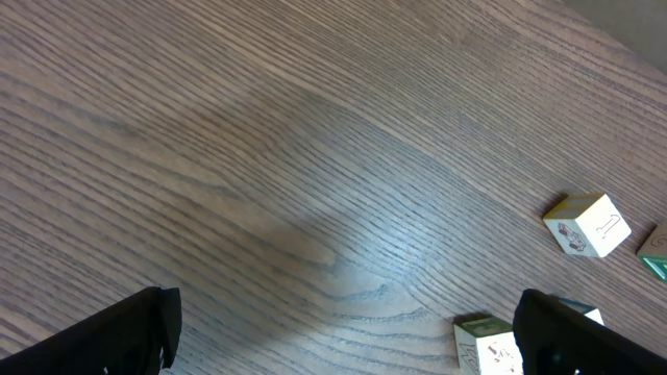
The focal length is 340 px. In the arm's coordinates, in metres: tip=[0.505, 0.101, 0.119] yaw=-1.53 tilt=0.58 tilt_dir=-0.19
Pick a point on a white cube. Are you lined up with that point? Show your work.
White cube: at (585, 222)
Going straight down, the gripper lands at: (304, 261)
Gap right in the picture: about 0.175 m
Gap up in the picture: about 0.027 m
Picture right, in the arm's axes = (cos(yaw), sin(yaw)) = (cos(-1.53), sin(-1.53)) = (0.041, -0.999)
Picture up, in the arm's axes = (-sin(yaw), cos(yaw)) = (0.999, 0.041)
Move = gap right * picture right + gap up * picture up = 0.175 * (0.041, -0.999) + 0.027 * (0.999, 0.041) = (0.034, -0.174) m
New position = tip + move = (0.505, 0.101) + (0.034, -0.174) = (0.539, -0.073) m
Distance to move = sqrt(0.034^2 + (-0.174)^2) = 0.177 m
Lined up (within 0.02 m)? 0.177 >= 0.02, so no
